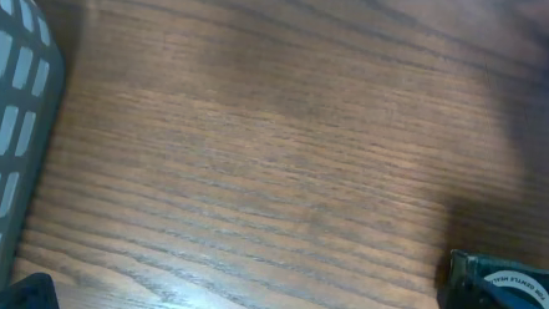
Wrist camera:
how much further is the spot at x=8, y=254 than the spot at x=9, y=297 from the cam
approximately 172 millimeters

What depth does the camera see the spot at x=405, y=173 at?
approximately 285 millimeters

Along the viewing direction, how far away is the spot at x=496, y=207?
approximately 287 millimeters

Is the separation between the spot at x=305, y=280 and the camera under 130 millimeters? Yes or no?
no

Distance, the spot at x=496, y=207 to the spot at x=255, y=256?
approximately 169 millimeters

